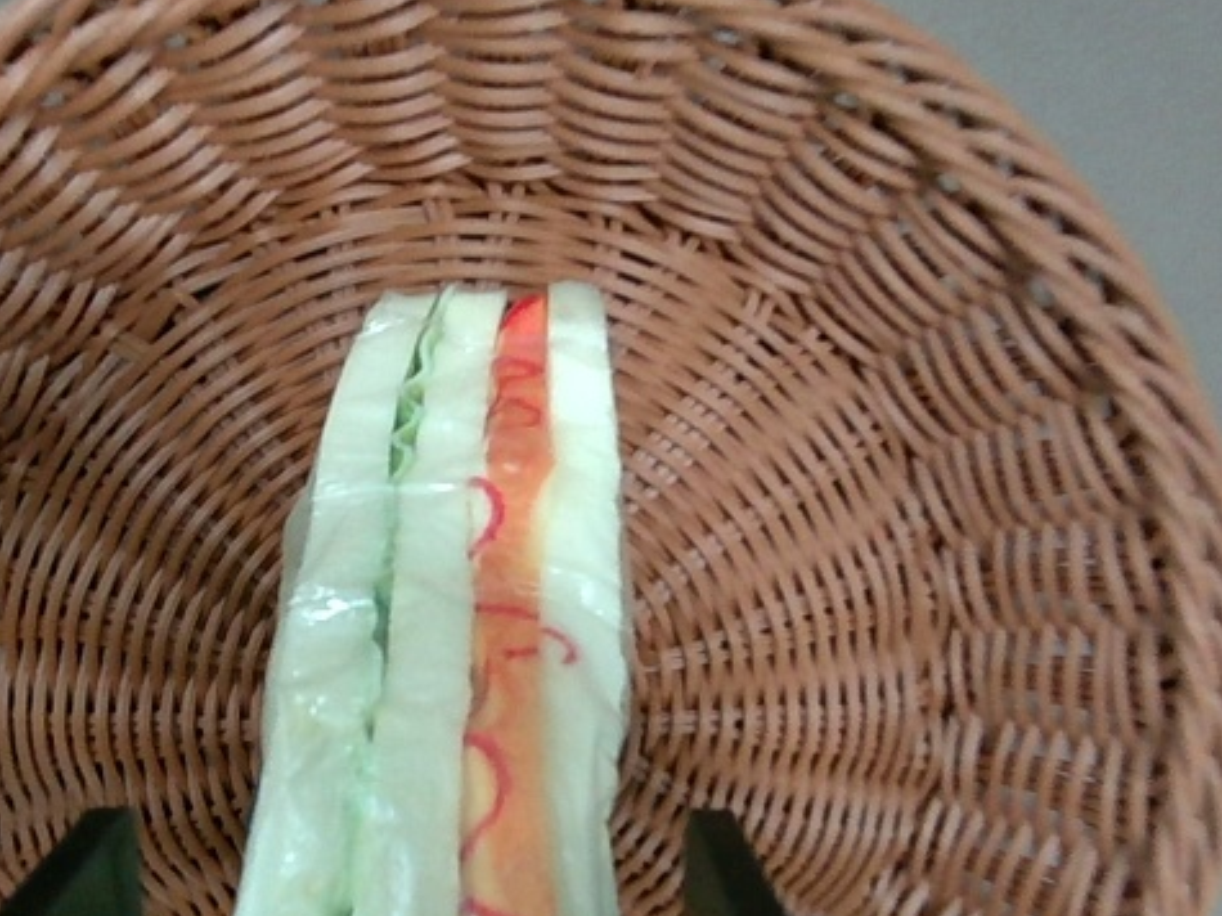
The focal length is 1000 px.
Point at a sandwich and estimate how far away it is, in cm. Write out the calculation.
Pixel: (448, 732)
Edges: (266, 699), (629, 699)
Size in pixels = 629 - 266 = 363 px
True size: about 5.1 cm
Depth = focal length * true size / size in pixels = 1000 * 5.1 / 363 = 14.0 cm
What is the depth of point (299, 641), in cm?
14.6
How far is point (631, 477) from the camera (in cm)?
21.4
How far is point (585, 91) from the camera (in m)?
0.18
